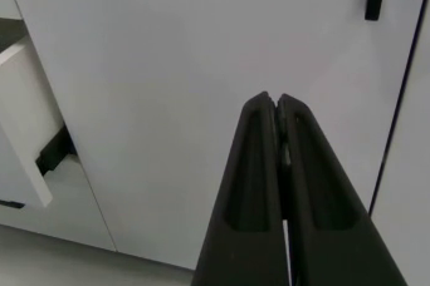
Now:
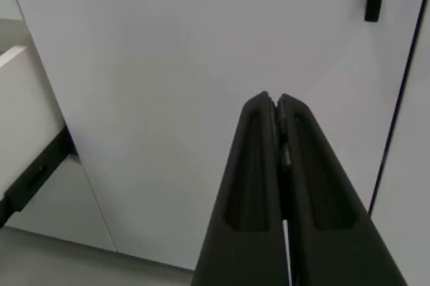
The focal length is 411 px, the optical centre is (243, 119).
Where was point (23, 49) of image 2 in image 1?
[21, 48]
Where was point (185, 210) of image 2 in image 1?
[184, 210]
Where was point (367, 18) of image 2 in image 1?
[367, 17]
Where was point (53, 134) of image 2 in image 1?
[52, 133]
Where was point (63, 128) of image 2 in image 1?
[62, 127]
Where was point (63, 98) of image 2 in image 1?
[62, 97]
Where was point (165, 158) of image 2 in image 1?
[164, 158]
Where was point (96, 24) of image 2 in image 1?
[94, 23]
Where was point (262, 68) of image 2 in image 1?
[261, 67]
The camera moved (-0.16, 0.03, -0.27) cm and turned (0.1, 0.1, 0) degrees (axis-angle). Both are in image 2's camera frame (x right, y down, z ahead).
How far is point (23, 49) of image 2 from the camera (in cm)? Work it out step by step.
Match in image 1: (21, 48)
Lens distortion: small
Corrected for the turn = (21, 48) rotated by (-0.1, -0.1, 0) degrees = (20, 49)
Disparity in x = 20 - 23 = -3 px, too small to triangulate
Depth by eye ~ 47.3 cm
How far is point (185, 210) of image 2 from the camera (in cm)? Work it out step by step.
Match in image 1: (184, 210)
Lens distortion: small
Corrected for the turn = (184, 210) rotated by (-0.1, -0.1, 0) degrees = (183, 211)
Disparity in x = 183 - 185 = -2 px, too small to triangulate
Depth by eye ~ 58.0 cm
